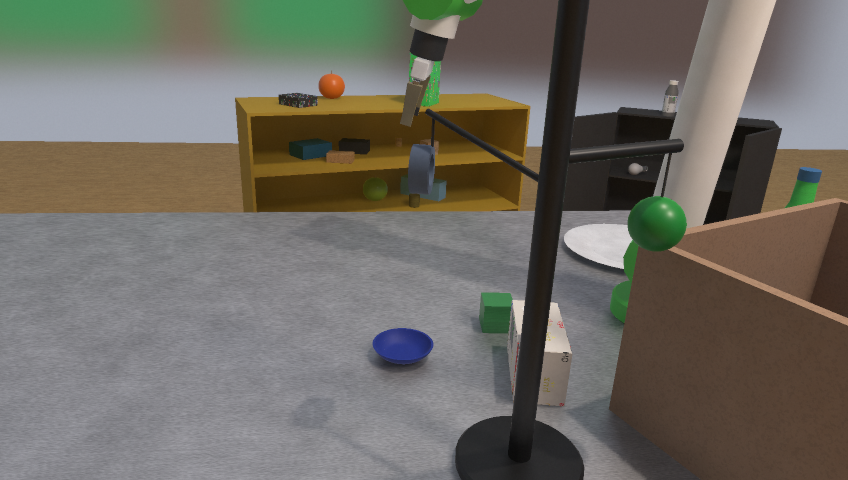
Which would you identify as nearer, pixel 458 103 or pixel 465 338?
pixel 465 338

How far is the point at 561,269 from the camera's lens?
1091mm

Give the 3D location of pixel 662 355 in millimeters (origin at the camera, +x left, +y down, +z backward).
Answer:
(-252, 122, -623)

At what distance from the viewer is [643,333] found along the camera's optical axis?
641 mm

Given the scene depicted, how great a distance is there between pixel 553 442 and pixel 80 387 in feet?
1.826

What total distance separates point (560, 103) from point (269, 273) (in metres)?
0.695

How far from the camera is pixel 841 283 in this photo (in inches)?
31.50

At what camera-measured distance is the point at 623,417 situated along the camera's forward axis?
2.252 ft

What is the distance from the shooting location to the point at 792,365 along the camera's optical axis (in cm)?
50.2

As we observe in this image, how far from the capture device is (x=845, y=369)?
466 mm

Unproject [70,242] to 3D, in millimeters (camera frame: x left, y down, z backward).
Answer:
(673, 5, -1122)

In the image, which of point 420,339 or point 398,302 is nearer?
point 420,339

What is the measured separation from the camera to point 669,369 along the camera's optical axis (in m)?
0.618

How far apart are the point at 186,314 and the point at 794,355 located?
0.770m

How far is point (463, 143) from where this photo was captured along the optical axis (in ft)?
6.864

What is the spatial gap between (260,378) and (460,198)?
4.517 feet

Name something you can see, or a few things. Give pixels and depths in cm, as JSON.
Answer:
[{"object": "ball", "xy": [657, 223], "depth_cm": 53.4}, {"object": "block", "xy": [495, 312], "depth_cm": 85.1}]

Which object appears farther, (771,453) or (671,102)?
(671,102)
